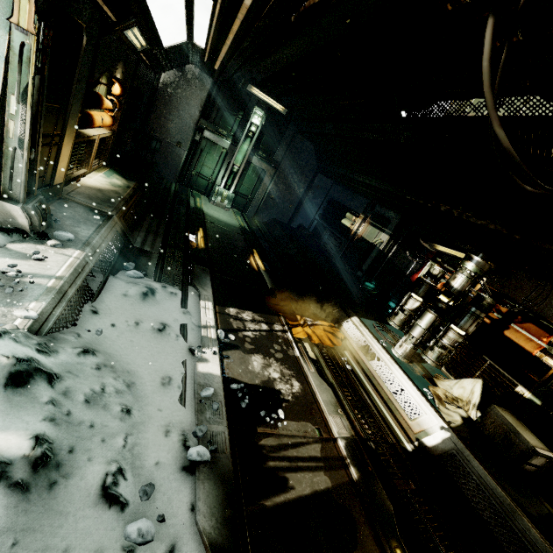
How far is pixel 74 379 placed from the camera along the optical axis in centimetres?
227

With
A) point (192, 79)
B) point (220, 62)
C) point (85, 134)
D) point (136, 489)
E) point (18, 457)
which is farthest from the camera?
point (192, 79)

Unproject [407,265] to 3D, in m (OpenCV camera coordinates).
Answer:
(4.57, -0.40, 9.73)

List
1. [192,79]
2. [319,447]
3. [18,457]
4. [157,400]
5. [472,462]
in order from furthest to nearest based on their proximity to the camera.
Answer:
[192,79] → [472,462] → [319,447] → [157,400] → [18,457]

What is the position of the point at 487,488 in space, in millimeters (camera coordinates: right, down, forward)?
(2711, 2720, 3601)

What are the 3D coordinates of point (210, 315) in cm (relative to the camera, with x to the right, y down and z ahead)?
(-105, 62, 451)

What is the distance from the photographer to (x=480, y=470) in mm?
3766

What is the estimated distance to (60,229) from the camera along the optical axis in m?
3.78

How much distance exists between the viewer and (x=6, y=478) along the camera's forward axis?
5.04ft

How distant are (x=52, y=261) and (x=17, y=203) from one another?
73 centimetres

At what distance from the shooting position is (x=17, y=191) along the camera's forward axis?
308 cm

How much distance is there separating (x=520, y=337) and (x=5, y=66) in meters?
8.29

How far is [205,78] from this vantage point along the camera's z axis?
33.1ft

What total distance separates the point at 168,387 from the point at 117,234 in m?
3.12

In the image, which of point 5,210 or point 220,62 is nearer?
point 5,210

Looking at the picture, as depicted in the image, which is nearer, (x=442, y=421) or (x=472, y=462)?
(x=472, y=462)

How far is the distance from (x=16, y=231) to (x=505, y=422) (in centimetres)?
714

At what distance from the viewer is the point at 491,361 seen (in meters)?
5.61

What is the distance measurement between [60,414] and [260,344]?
287 centimetres

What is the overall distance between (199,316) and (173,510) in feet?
8.55

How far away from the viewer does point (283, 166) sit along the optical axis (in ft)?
40.3

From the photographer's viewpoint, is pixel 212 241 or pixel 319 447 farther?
pixel 212 241

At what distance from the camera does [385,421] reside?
4406mm
